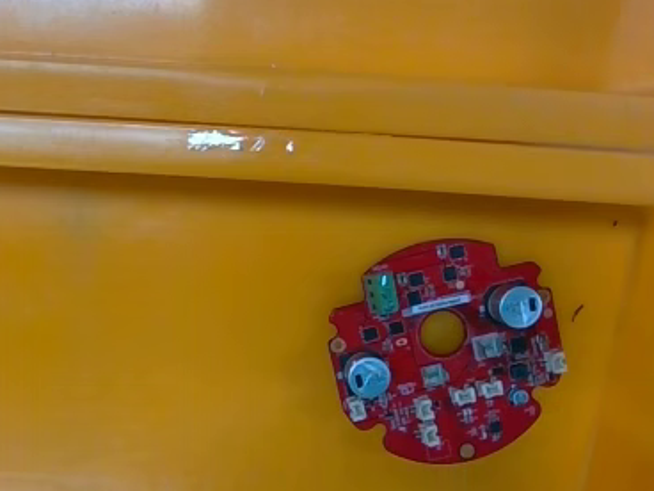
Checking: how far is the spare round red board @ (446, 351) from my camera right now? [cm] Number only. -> 28.4
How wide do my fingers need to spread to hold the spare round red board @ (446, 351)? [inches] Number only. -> 3.6
